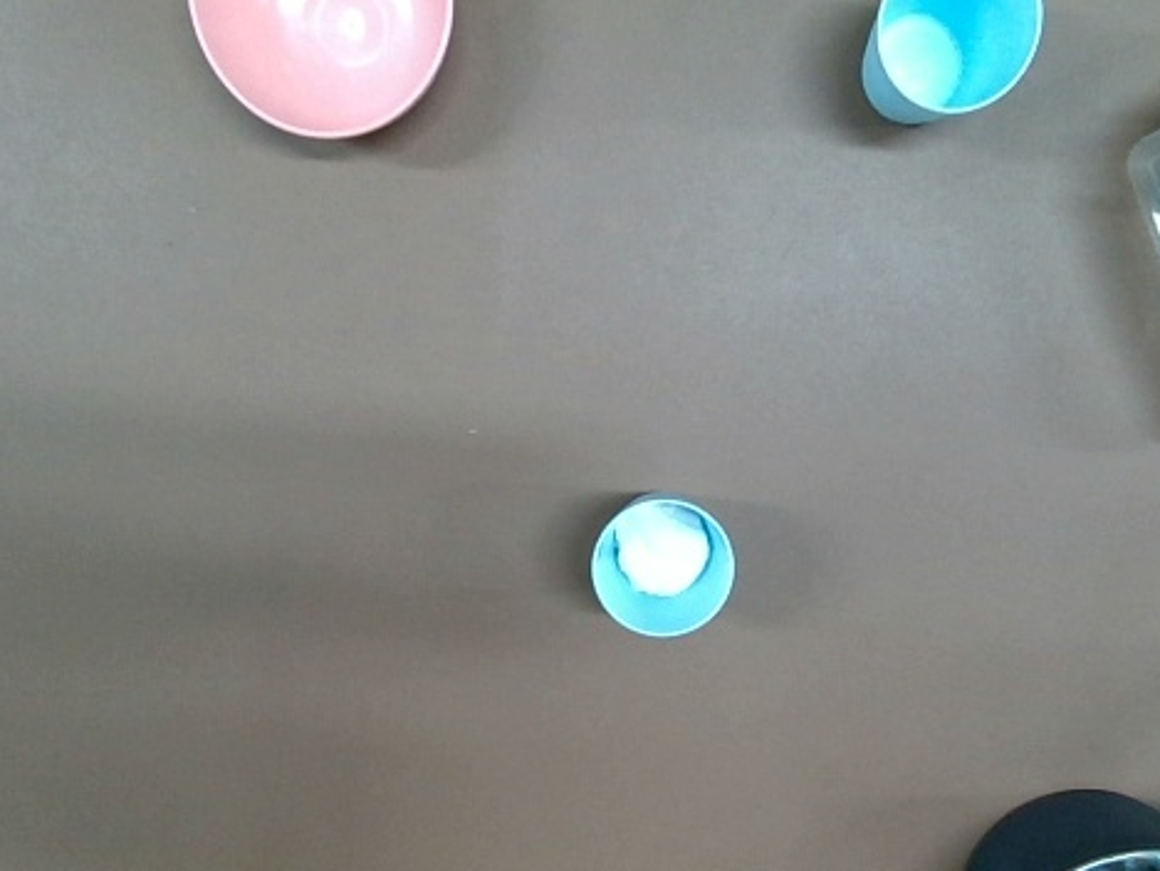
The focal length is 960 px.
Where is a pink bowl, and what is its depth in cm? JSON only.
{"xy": [327, 58], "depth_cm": 51.7}
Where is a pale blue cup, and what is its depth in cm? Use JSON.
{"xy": [953, 40], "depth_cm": 51.2}
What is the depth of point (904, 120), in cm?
51.5
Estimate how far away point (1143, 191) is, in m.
0.529
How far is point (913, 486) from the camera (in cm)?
58.0
